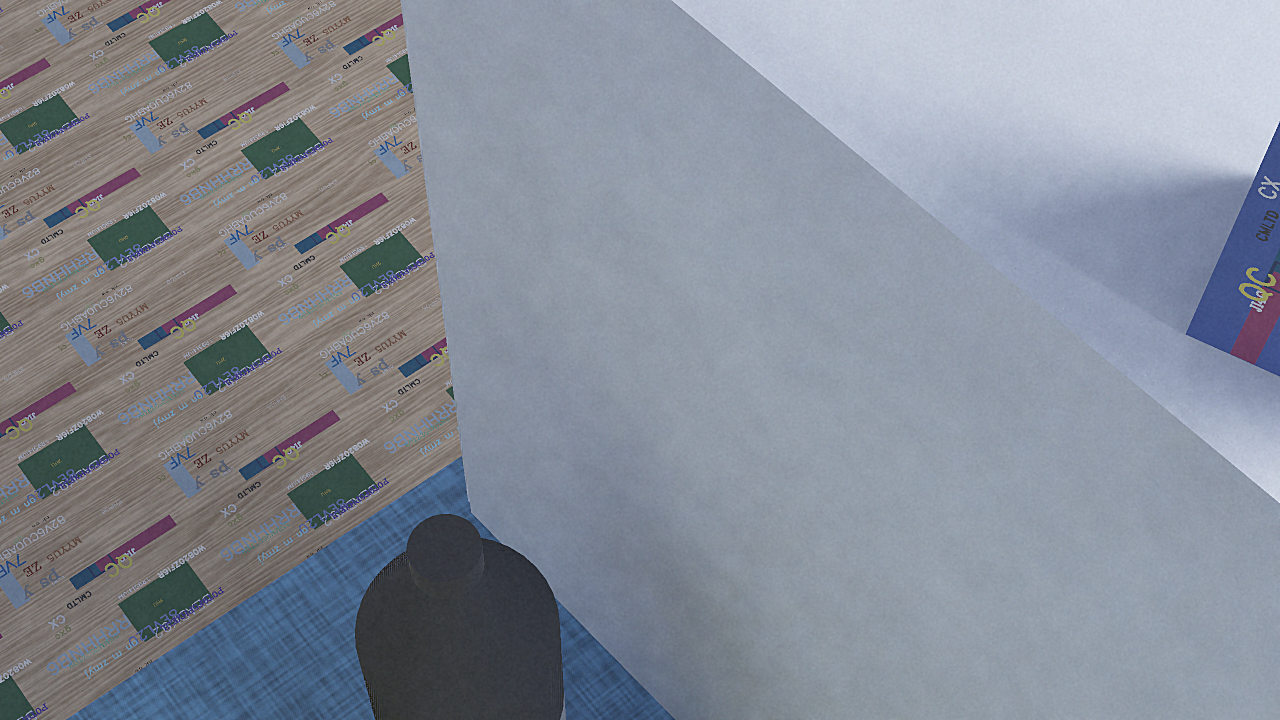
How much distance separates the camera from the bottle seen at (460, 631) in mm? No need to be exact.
Approximately 844 mm
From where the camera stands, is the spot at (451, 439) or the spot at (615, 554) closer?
The spot at (615, 554)
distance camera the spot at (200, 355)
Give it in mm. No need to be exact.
Approximately 2099 mm
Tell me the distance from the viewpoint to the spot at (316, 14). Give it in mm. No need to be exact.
Approximately 2331 mm
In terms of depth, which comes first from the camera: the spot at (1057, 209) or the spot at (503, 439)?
The spot at (1057, 209)
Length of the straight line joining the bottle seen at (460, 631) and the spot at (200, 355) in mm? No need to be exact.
Approximately 1313 mm
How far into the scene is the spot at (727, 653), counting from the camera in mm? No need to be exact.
Approximately 982 mm
